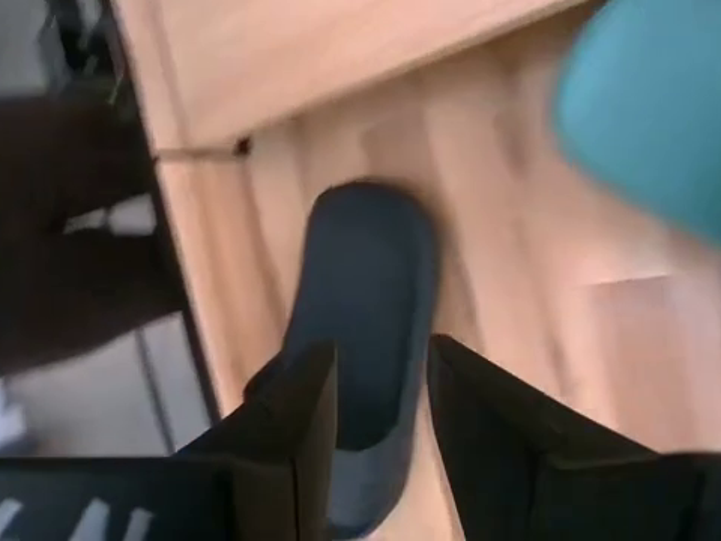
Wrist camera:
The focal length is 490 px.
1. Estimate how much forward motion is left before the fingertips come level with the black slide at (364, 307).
About 15.6 cm, forward only.
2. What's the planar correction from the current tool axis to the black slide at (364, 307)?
It's 0.2 cm right and 6.0 cm down.
